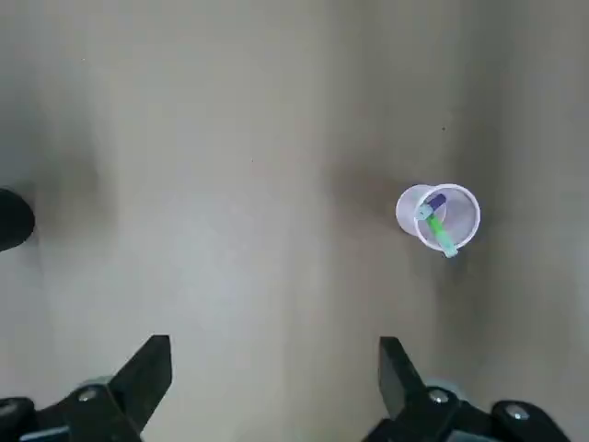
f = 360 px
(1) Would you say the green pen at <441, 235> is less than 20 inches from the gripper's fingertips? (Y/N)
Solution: Y
